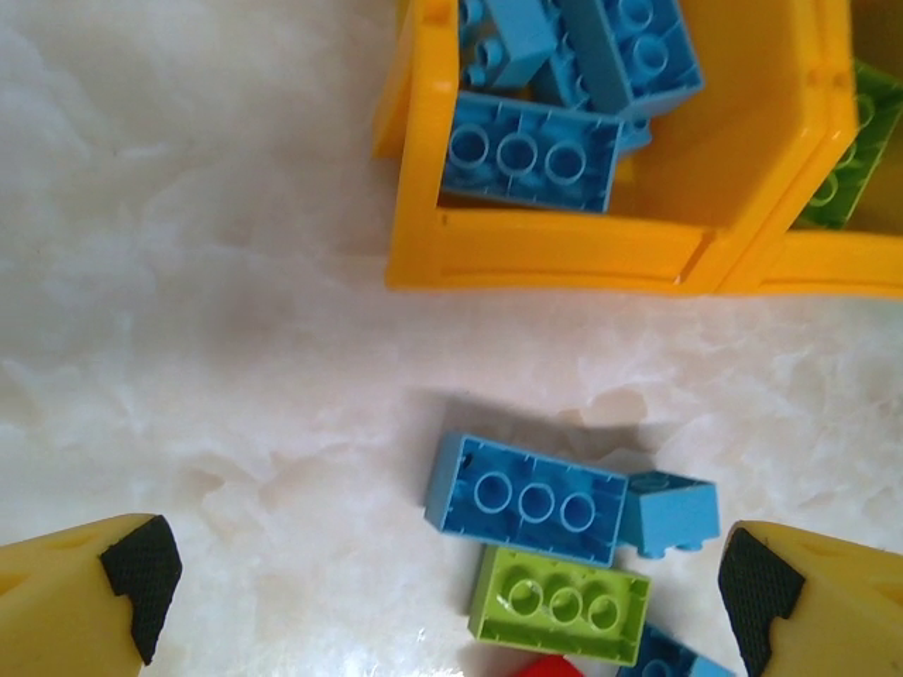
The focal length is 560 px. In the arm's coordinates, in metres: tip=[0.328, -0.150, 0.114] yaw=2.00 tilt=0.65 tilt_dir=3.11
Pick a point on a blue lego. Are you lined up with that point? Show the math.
Blue lego: at (669, 508)
Where the gripper would land if lowered straight down: (349, 476)
Offset right in the picture ≈ 0.104 m
Offset up in the picture ≈ -0.010 m
Picture right, in the arm's axes = (cos(yaw), sin(yaw)) = (cos(2.00), sin(2.00)) = (-0.416, 0.909)
Picture up, in the arm's axes = (-sin(yaw), cos(yaw)) = (-0.909, -0.416)
Move = offset right × picture right + offset up × picture up = 0.104 × (-0.416, 0.909) + (-0.010) × (-0.909, -0.416) = (-0.034, 0.099) m
Goal = tip + move = (0.328, -0.150) + (-0.034, 0.099) = (0.294, -0.051) m
Distance to move = √((-0.034)² + 0.099²) = 0.105 m
Lined up (within 0.02 m)? 0.105 ≥ 0.02, so no
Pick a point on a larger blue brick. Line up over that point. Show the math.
Larger blue brick: at (500, 494)
Where the gripper would land if lowered straight down: (349, 476)
Offset right in the picture ≈ 0.047 m
Offset up in the picture ≈ -0.005 m
Picture right, in the arm's axes = (cos(yaw), sin(yaw)) = (cos(2.00), sin(2.00)) = (-0.416, 0.909)
Picture up, in the arm's axes = (-sin(yaw), cos(yaw)) = (-0.909, -0.416)
Move = offset right × picture right + offset up × picture up = 0.047 × (-0.416, 0.909) + (-0.005) × (-0.909, -0.416) = (-0.015, 0.045) m
Goal = tip + move = (0.328, -0.150) + (-0.015, 0.045) = (0.313, -0.105) m
Distance to move = √((-0.015)² + 0.045²) = 0.047 m
Lined up before moving (within 0.02 m)? 0.047 ≥ 0.02, so no
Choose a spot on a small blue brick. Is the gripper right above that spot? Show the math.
Small blue brick: at (638, 64)
Where the gripper would land if lowered straight down: (349, 476)
Offset right in the picture ≈ 0.084 m
Offset up in the picture ≈ 0.138 m
Picture right, in the arm's axes = (cos(yaw), sin(yaw)) = (cos(2.00), sin(2.00)) = (-0.416, 0.909)
Picture up, in the arm's axes = (-sin(yaw), cos(yaw)) = (-0.909, -0.416)
Move = offset right × picture right + offset up × picture up = 0.084 × (-0.416, 0.909) + 0.138 × (-0.909, -0.416) = (-0.160, 0.019) m
Goal = tip + move = (0.328, -0.150) + (-0.160, 0.019) = (0.168, -0.131) m
Distance to move = √((-0.160)² + 0.019²) = 0.161 m
Lined up (within 0.02 m)? 0.161 ≥ 0.02, so no
